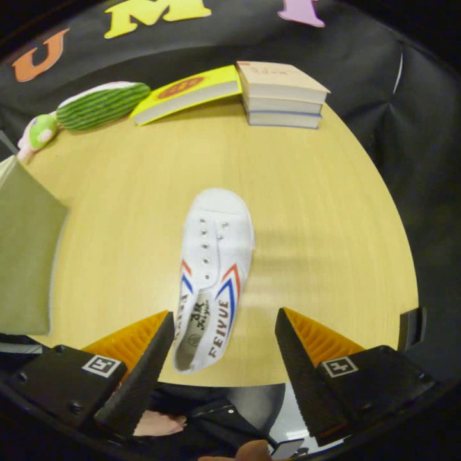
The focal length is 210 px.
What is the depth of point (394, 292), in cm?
22.7
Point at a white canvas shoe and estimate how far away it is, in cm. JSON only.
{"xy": [212, 269], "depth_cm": 21.8}
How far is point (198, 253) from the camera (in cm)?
22.3
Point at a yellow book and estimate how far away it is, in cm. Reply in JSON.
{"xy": [188, 93], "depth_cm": 33.9}
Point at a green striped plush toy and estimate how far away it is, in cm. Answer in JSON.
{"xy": [92, 109], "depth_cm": 34.5}
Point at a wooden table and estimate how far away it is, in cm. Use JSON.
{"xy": [310, 211], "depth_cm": 29.9}
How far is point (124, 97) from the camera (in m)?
0.366
